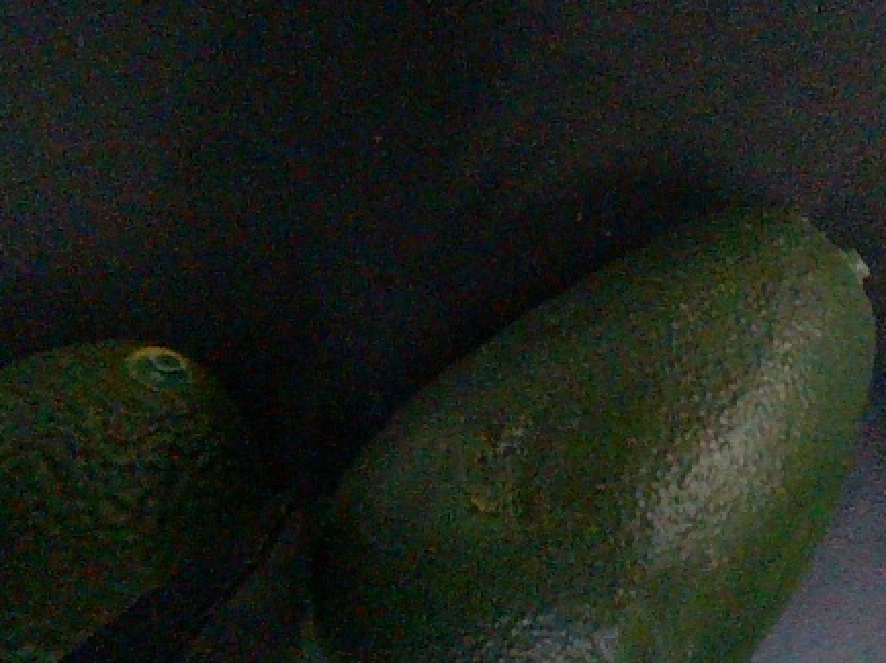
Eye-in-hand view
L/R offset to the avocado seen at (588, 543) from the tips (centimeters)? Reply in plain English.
It comes to 0.6 cm to the left.
